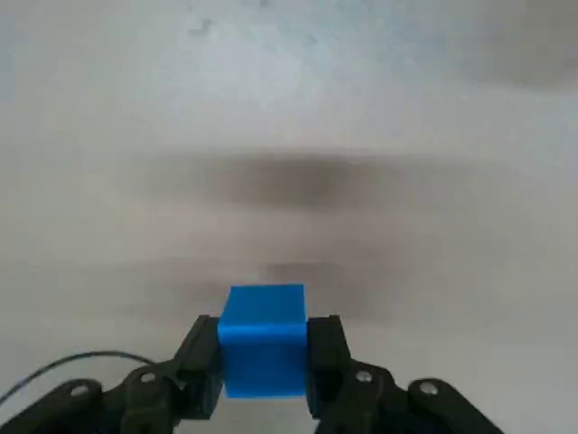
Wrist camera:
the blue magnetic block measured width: 3cm
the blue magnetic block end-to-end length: 4cm
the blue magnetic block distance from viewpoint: 13cm
